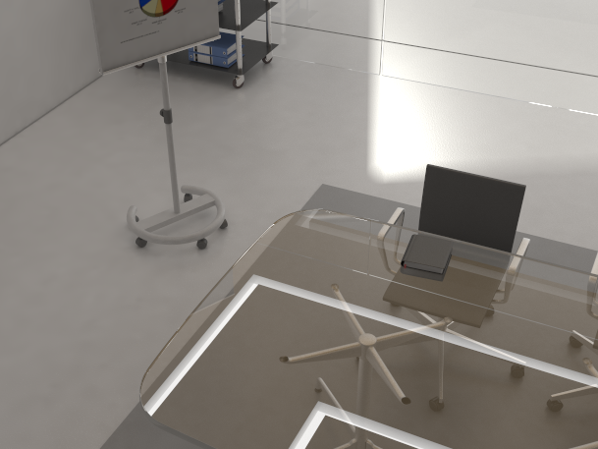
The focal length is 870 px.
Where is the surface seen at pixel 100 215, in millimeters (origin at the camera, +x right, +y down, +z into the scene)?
(-1134, -51, 4914)

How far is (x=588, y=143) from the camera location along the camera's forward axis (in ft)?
18.2

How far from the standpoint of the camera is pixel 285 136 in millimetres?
5659

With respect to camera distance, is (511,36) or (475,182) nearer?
(475,182)

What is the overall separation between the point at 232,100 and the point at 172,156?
1631mm

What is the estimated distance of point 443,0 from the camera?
19.3 ft

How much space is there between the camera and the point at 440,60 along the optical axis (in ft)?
20.1

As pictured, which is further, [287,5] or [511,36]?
[287,5]

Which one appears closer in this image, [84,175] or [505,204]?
[505,204]

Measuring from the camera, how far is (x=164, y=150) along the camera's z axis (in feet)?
18.1

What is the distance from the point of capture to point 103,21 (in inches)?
155

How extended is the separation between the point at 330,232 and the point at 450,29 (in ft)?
9.58

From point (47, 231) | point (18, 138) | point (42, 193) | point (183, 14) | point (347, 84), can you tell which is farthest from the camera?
point (347, 84)

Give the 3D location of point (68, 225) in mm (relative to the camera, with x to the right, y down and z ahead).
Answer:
(-1302, 5, 4836)

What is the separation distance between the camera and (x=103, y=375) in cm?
387

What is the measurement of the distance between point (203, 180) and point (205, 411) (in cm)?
265

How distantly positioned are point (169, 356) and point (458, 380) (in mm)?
961

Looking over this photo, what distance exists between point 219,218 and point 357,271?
1535 millimetres

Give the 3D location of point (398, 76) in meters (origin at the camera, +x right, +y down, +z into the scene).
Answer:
(0.70, -1.06, 6.32)

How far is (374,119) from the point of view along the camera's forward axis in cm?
584

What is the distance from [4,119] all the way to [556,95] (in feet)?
11.9

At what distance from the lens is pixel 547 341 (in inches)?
119

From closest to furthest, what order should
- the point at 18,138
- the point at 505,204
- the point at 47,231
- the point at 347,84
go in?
the point at 505,204 < the point at 47,231 < the point at 18,138 < the point at 347,84
